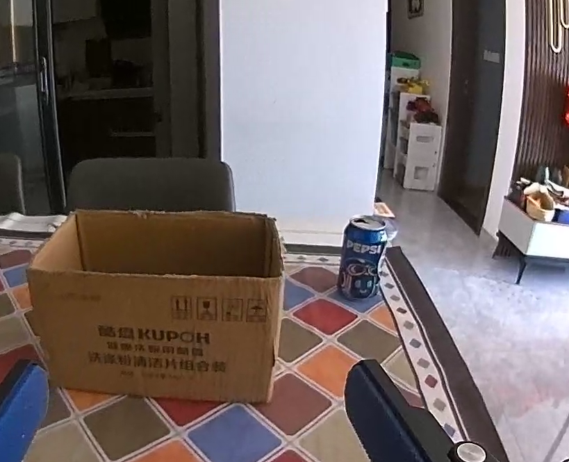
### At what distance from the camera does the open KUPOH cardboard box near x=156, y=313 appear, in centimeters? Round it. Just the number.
35

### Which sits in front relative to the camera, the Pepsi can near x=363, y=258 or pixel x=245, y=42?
Pepsi can near x=363, y=258

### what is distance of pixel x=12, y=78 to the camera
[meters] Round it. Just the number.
1.50

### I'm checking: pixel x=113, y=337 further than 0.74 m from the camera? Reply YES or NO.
NO.

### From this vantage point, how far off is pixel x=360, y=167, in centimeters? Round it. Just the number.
160

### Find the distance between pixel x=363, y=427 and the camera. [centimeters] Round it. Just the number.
11

